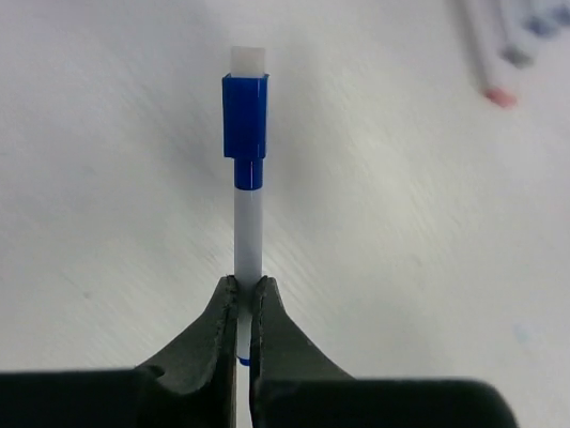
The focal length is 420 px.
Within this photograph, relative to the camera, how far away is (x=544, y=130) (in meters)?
0.191

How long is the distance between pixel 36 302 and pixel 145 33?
138 mm

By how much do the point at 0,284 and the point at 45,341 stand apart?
37 mm

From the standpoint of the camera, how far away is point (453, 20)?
17.1cm

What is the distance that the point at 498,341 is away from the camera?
232mm

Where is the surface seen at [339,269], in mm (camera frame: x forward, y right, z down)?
(207, 27, 27)

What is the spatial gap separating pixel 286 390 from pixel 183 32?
0.534 feet

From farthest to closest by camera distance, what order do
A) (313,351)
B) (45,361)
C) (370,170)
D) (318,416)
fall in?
(45,361)
(370,170)
(313,351)
(318,416)

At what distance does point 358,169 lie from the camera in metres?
0.190

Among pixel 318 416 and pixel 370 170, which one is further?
pixel 370 170

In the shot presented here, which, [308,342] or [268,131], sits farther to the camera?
[268,131]

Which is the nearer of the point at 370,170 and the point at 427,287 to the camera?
the point at 370,170

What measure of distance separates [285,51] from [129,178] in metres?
0.086

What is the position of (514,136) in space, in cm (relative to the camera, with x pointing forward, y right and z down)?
(19.1, 10.5, -3.6)

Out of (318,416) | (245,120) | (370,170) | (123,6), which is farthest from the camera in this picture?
(370,170)

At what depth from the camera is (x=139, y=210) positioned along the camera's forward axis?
18.9 centimetres

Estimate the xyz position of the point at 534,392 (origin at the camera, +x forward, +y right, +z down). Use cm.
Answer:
(24.7, 14.8, 10.6)

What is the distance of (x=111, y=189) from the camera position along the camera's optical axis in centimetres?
18.4

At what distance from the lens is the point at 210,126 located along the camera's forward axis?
178 mm

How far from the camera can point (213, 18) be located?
0.164 meters

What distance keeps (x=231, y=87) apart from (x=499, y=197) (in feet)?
0.494

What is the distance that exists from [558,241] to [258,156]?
0.177 m

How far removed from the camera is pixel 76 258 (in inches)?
7.66
